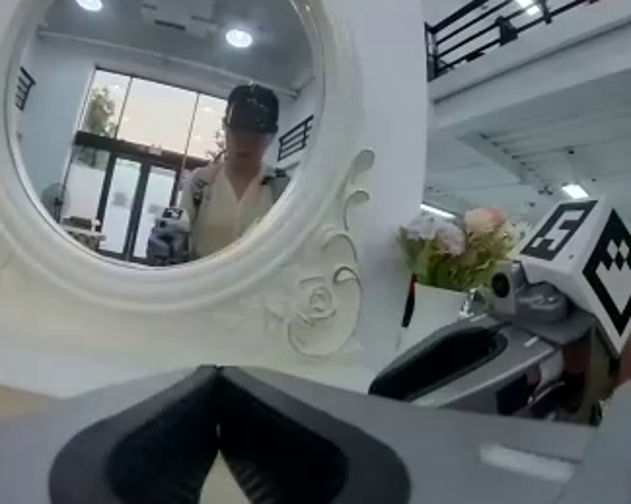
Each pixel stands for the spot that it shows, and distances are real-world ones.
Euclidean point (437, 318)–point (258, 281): 0.264 m
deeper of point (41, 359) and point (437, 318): Point (437, 318)
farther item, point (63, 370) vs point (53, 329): Point (53, 329)
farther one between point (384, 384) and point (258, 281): Point (258, 281)
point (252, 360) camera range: 0.381 m
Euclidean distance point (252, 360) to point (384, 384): 0.218 m
